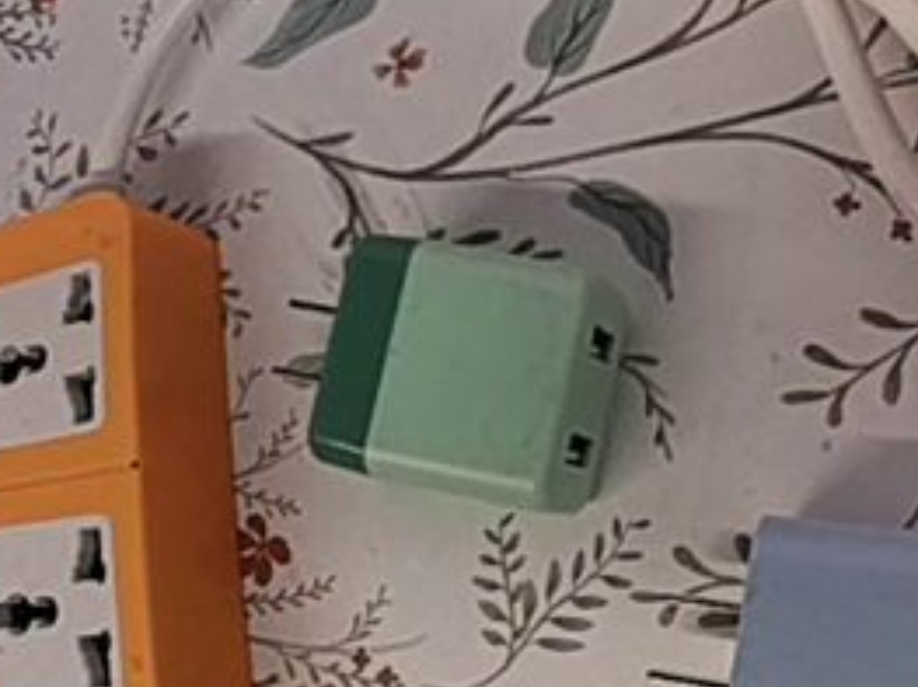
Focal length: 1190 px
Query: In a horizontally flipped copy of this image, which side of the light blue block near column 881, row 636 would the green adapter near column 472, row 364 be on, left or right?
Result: right
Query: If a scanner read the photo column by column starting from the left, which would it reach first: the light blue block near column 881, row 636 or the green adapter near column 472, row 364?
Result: the green adapter
